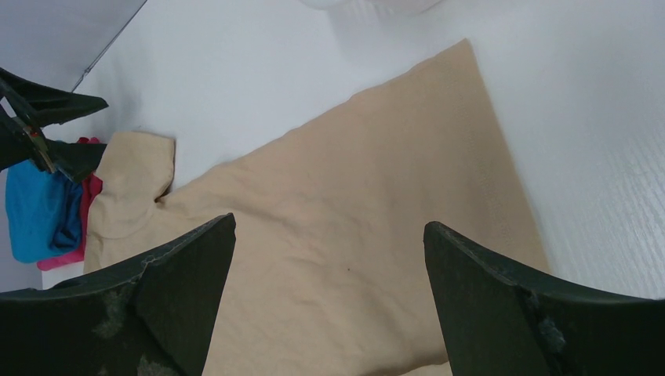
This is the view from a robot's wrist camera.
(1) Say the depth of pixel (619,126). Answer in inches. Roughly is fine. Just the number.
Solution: 8
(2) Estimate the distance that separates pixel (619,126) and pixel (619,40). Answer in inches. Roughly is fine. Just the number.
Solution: 2
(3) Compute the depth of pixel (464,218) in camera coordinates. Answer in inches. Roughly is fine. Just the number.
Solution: 9
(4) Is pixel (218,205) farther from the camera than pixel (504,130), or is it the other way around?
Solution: pixel (218,205)
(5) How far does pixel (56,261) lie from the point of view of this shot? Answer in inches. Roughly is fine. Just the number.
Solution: 23
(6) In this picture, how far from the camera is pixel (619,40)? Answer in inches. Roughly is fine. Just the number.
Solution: 8
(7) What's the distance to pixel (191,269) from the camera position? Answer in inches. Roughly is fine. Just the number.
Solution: 4
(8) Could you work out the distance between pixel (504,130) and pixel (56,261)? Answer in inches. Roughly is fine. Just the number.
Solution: 29
